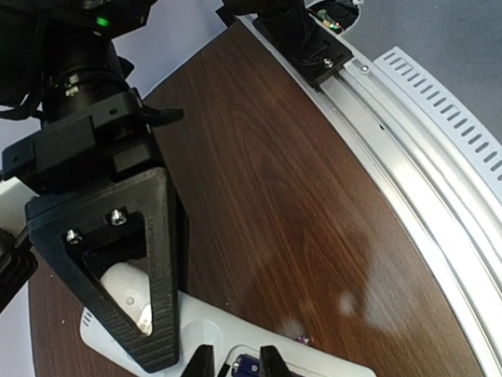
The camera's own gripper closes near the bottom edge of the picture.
[request] Under 10 mm from my fingertips to the battery at (246,370)? Answer in JSON.
[reply] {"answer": false}
